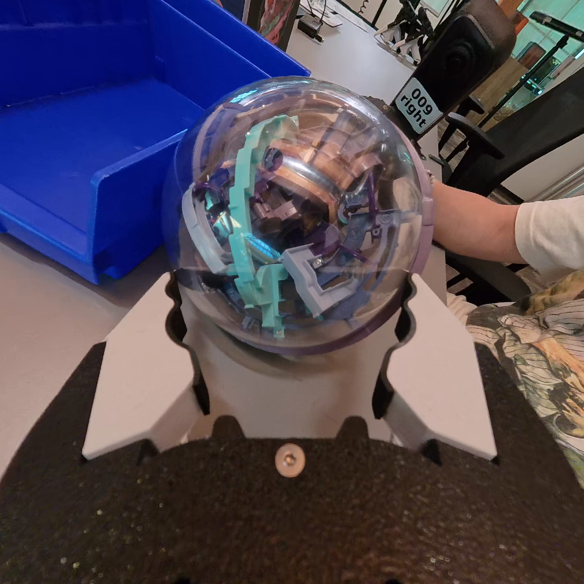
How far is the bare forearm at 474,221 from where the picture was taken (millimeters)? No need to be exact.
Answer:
375 millimeters, roughly.
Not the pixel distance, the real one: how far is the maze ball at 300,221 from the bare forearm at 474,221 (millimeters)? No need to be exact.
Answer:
About 389 millimeters, straight-line.
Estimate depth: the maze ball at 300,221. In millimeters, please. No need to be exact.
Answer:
The camera is 110 millimeters from the maze ball at 300,221.
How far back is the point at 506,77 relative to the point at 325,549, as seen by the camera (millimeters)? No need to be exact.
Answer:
Looks like 3608 millimeters.
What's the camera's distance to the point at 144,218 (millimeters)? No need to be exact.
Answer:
It's about 158 millimeters away.
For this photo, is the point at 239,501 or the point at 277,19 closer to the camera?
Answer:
It's the point at 239,501.
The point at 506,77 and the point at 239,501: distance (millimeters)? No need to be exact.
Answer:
Roughly 5808 millimeters.
